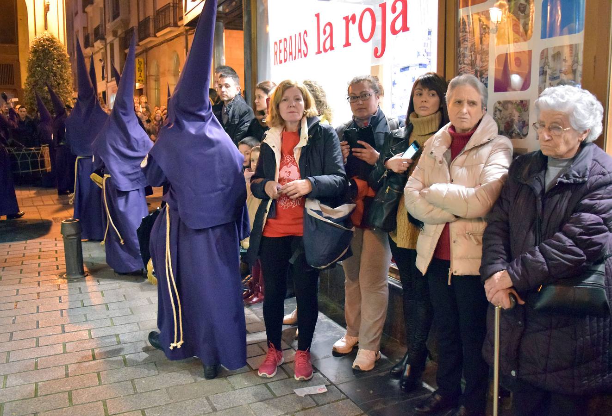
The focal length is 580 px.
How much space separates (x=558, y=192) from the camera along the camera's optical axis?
2582mm

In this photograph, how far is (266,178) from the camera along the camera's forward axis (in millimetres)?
3772

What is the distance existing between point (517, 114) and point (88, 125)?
5865mm

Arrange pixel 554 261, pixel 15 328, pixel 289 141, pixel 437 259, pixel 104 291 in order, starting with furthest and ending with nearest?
pixel 104 291
pixel 15 328
pixel 289 141
pixel 437 259
pixel 554 261

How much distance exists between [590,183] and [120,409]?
2821mm

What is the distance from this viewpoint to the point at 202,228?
12.1 feet

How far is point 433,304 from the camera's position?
3.29 metres

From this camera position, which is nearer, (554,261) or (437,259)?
(554,261)

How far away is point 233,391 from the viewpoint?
3.67 metres

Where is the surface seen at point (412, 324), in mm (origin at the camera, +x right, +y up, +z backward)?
(680, -740, -3679)

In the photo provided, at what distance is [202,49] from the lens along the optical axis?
3463 millimetres

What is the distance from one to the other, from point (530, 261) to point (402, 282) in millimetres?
1299

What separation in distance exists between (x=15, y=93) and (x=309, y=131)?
97.1 ft

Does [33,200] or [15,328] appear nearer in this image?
[15,328]

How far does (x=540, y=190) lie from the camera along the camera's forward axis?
8.61 ft

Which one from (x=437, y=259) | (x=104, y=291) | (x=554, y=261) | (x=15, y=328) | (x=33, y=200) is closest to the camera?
(x=554, y=261)

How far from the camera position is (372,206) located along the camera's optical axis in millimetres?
3678

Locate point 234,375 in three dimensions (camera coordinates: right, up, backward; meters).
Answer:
(-0.48, -1.13, -3.90)

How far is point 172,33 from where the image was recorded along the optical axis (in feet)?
66.8

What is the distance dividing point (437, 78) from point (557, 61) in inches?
25.8

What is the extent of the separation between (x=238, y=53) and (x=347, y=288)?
24.3 feet

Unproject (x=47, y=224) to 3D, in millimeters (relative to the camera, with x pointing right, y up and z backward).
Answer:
(-4206, -271, -9398)

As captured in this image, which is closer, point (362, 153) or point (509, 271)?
point (509, 271)
